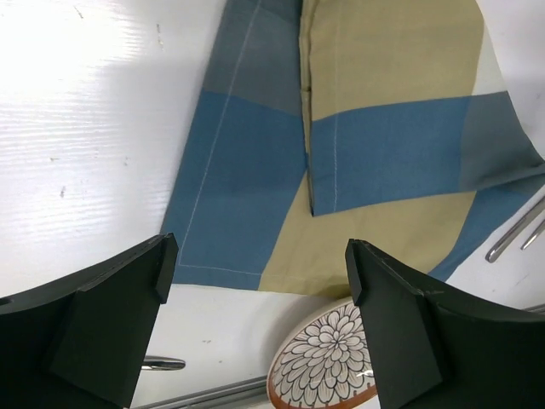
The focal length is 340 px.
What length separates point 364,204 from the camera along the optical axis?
12.87 inches

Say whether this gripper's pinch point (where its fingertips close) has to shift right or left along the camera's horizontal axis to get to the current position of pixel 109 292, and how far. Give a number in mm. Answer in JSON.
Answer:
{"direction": "left", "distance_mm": 42}

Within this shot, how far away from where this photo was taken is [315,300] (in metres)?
0.38

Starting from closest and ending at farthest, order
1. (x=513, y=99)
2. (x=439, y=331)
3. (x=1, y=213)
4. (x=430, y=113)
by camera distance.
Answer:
(x=439, y=331) → (x=1, y=213) → (x=430, y=113) → (x=513, y=99)

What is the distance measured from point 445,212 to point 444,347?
13.16 inches

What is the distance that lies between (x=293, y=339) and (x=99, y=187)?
26.6 centimetres

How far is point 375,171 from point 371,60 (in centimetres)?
9.8

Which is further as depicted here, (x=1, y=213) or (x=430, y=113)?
(x=430, y=113)

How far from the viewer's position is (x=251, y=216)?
300mm

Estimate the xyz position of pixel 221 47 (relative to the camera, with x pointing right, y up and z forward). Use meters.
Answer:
(-0.035, 0.111, 0.229)

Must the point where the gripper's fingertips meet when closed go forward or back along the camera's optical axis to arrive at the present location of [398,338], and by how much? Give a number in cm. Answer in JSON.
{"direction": "back", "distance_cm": 5.5}

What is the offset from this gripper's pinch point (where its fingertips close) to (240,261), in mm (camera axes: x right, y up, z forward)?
(-24, -34, 169)

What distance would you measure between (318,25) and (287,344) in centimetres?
31.2

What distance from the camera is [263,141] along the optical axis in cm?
27.1

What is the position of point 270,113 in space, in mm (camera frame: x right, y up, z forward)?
(-2, 73, 262)

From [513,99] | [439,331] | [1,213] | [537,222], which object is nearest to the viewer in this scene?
[439,331]

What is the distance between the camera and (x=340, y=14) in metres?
0.23

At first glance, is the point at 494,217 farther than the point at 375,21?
Yes

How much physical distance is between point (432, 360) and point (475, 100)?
30.7cm

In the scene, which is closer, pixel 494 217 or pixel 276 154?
pixel 276 154

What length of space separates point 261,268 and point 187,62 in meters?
0.20

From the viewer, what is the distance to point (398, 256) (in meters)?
0.37

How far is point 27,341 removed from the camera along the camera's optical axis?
6.6 centimetres

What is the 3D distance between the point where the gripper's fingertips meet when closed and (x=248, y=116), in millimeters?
139

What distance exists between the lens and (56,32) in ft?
0.65

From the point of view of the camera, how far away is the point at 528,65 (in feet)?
1.05

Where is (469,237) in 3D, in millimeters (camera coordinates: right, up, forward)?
(228, -34, 384)
